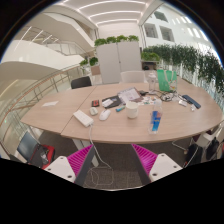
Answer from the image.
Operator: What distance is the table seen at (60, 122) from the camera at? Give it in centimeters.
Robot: 69.3 centimeters.
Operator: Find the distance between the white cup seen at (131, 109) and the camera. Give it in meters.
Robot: 0.556 meters.
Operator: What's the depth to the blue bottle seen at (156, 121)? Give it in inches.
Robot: 16.2 inches.
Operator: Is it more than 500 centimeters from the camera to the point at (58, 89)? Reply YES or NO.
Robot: NO.
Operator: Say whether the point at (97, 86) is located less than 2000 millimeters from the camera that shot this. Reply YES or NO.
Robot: YES.
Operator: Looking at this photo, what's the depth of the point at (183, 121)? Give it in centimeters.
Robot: 48.5 centimeters.
